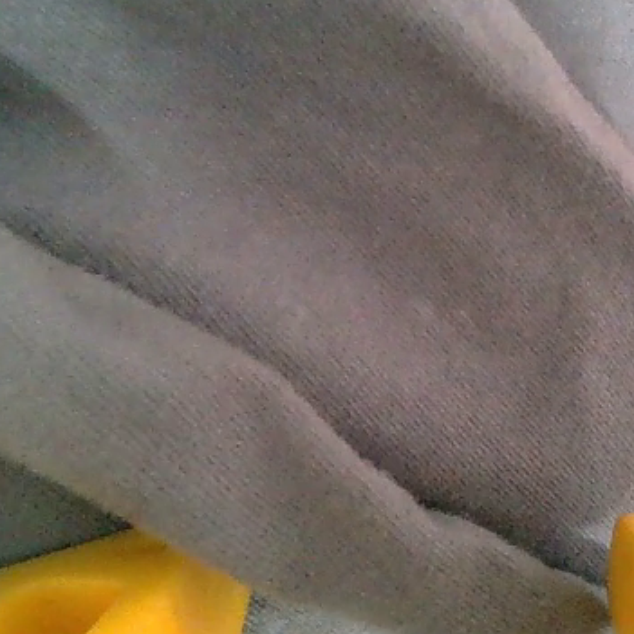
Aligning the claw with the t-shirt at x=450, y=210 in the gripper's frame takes 0.3 cm to the right and 3.8 cm up.
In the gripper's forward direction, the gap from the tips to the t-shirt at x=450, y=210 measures 2.4 cm.
